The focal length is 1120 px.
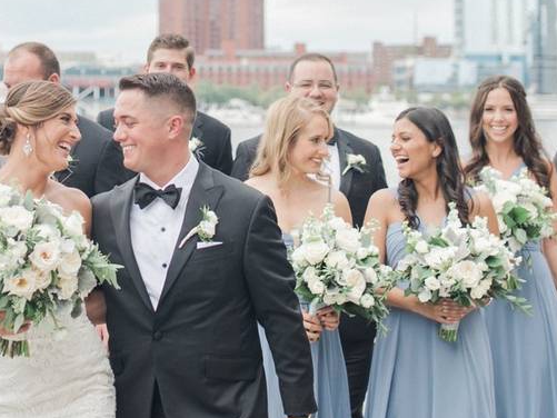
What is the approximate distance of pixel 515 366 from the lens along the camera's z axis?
21.3 feet

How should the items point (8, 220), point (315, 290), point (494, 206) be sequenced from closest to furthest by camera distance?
1. point (8, 220)
2. point (315, 290)
3. point (494, 206)

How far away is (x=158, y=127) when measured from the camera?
170 inches

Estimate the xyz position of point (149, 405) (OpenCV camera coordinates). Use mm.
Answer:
(-492, 751, 4254)

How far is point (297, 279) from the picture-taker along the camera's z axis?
5.45 m

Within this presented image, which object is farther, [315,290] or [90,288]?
[315,290]

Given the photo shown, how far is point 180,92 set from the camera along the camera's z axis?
14.3 ft

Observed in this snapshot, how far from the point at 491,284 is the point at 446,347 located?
40 cm

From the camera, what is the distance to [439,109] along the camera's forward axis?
6.33 meters

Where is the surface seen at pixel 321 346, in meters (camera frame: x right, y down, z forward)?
(0.22, 0.70, 5.76)

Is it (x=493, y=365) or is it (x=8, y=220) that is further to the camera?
(x=493, y=365)

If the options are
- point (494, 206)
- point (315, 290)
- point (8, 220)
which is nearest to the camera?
point (8, 220)

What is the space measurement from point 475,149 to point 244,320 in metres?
3.22

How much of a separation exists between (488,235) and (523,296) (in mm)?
1135

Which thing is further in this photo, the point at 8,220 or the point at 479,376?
the point at 479,376

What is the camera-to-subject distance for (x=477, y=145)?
7.13 metres

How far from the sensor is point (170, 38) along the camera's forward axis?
7.07 metres

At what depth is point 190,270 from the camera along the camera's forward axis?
422 cm

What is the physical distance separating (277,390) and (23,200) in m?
2.15

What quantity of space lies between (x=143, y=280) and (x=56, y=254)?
586 mm

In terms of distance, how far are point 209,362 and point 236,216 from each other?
0.57 m

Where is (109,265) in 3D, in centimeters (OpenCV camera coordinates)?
(-60, 20, 397)

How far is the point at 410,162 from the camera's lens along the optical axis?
5838 mm
